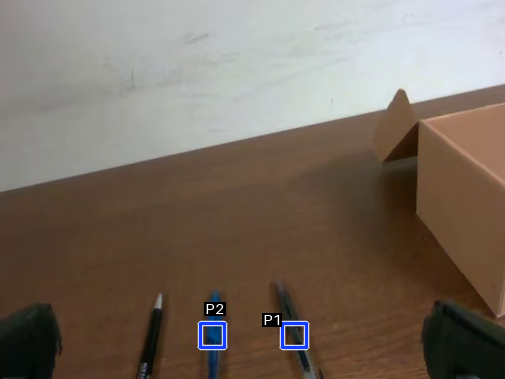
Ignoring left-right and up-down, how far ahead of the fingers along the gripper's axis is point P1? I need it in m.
0.133 m
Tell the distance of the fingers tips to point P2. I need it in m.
0.211 m
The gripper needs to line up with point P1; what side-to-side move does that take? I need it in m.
Right 0.035 m
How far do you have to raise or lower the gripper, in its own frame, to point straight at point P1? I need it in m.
Down 0.150 m
